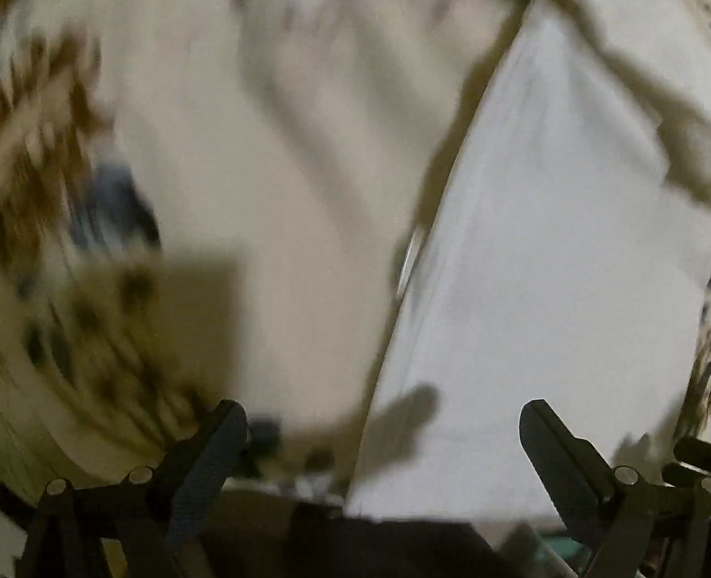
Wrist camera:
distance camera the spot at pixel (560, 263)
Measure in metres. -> 0.137 m
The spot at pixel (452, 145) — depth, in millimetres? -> 131 mm
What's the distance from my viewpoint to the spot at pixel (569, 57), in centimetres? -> 11.9 cm
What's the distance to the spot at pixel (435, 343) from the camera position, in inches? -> 5.5 in
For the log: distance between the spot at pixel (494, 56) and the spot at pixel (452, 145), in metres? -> 0.054 m
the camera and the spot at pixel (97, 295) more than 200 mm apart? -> no
